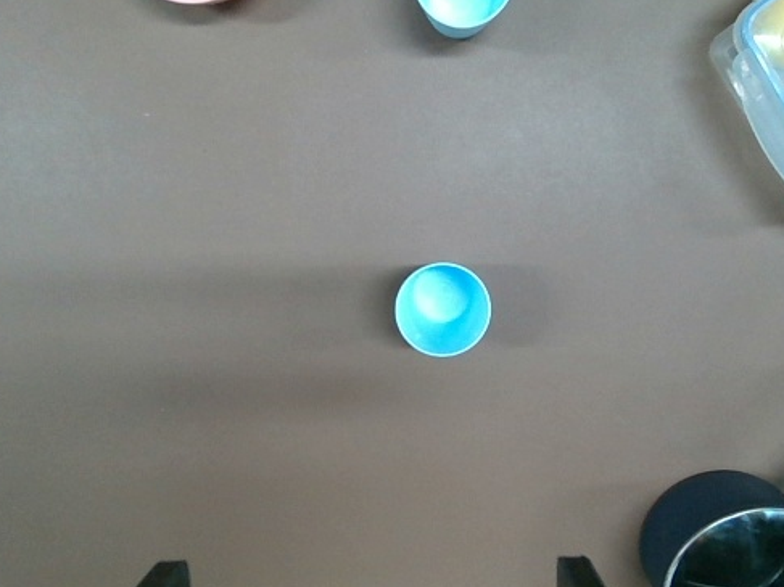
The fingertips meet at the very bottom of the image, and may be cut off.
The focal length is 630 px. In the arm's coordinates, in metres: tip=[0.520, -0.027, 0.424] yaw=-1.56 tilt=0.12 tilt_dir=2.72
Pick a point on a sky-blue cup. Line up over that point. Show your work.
Sky-blue cup: pixel (441, 307)
Spot straight below the gripper: (424, 303)
Error right in the picture ≈ 0.017 m
Error up in the picture ≈ -0.003 m
Picture right, in the arm's axes = (cos(yaw), sin(yaw)) = (cos(-1.56), sin(-1.56)) = (0.011, -1.000)
Picture up, in the arm's axes = (-sin(yaw), cos(yaw)) = (1.000, 0.011)
Move = error right × picture right + error up × picture up = 0.017 × (0.011, -1.000) + (-0.003) × (1.000, 0.011) = (-0.003, -0.017) m
Target = tip + move = (0.520, -0.027) + (-0.003, -0.017) = (0.517, -0.044) m
Distance to move = √((-0.003)² + (-0.017)²) = 0.017 m
Lined up to begin with (within 0.02 m)? 0.017 < 0.02, so yes
